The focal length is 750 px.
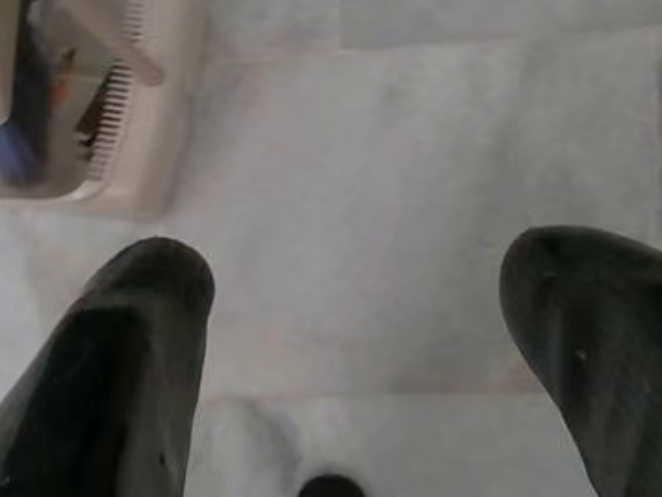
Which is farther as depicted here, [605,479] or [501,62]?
[501,62]

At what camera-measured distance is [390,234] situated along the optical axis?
2.389ft

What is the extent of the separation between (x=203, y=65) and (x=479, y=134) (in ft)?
0.965

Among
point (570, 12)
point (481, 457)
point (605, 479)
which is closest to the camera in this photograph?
point (605, 479)

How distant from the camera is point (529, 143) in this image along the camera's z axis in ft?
2.402

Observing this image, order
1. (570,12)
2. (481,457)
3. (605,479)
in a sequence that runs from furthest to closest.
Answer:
(570,12) → (481,457) → (605,479)

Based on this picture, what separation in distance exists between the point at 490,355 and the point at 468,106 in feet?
0.794

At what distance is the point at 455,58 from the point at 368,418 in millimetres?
363

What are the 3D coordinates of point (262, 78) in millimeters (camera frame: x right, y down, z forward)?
(-71, -176, 773)

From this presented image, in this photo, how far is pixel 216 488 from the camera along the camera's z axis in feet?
2.298

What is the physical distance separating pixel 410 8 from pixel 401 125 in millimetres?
127

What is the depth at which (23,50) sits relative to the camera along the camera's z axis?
0.715 m

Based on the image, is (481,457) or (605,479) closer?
(605,479)

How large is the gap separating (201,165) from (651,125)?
0.439 meters

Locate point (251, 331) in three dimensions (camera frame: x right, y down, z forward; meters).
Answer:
(-0.077, 0.081, 0.724)

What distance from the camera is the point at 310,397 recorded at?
706 millimetres

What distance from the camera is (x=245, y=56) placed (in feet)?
2.560

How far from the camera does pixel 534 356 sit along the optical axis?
0.101m

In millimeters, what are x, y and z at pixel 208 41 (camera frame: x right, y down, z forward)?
(-131, -221, 790)

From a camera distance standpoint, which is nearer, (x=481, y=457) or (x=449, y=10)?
(x=481, y=457)

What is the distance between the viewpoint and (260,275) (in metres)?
0.733

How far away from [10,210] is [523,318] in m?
0.776

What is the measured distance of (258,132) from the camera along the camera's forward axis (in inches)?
29.98
